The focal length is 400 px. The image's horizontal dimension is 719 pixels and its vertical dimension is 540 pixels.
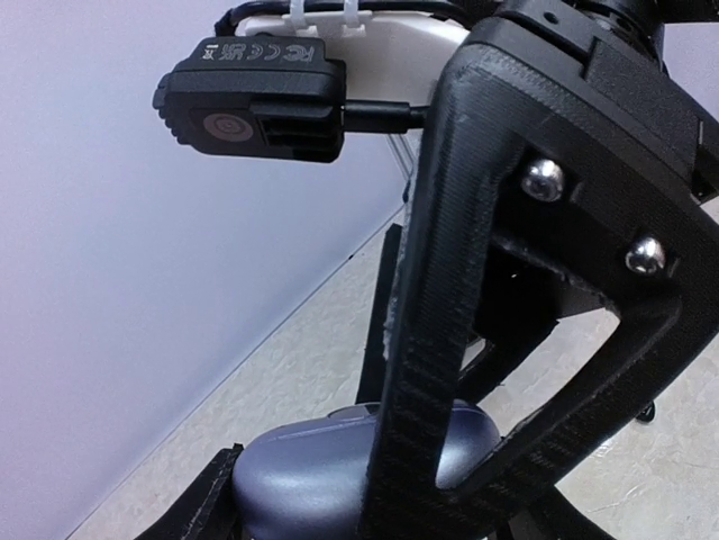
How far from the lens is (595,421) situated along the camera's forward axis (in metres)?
0.052

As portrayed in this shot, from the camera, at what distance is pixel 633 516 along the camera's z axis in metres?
0.183

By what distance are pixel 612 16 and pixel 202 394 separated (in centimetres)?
66.8

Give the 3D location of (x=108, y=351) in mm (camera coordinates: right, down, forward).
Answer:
(-369, 118, 493)

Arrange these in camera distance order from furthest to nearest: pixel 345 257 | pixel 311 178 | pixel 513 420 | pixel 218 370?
pixel 345 257 → pixel 311 178 → pixel 218 370 → pixel 513 420

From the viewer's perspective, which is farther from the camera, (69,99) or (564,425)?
(69,99)

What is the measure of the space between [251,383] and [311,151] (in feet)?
1.630

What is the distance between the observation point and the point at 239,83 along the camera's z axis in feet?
0.287

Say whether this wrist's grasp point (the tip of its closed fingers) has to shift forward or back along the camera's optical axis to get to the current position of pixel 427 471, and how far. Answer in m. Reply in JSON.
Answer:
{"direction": "back", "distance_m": 0.038}

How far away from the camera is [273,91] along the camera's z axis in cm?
8.7

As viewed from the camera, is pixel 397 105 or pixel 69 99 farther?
pixel 69 99

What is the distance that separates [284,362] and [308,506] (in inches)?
19.49

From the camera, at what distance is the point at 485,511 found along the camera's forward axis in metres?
0.057

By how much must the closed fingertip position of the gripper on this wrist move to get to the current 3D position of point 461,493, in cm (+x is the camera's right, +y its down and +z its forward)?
(1.5, -1.4, -3.7)

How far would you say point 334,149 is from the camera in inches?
4.15

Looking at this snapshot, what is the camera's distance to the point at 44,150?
0.417m

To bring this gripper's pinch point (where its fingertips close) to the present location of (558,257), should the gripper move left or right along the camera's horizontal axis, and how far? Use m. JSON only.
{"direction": "right", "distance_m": 0.031}

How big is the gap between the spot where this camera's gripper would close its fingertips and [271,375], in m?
0.464

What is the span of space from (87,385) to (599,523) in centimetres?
62.2

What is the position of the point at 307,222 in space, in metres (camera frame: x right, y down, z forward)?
(-0.097, -0.089, 0.718)

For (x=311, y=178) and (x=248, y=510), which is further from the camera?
(x=311, y=178)

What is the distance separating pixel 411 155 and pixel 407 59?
0.795 m

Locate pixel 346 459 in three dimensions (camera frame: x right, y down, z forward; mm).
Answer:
(-3, 38, 73)

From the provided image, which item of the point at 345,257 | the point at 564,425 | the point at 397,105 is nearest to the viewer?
the point at 564,425

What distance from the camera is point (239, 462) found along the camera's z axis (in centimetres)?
7.7

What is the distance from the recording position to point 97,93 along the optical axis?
18.04 inches

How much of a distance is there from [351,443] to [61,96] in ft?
2.048
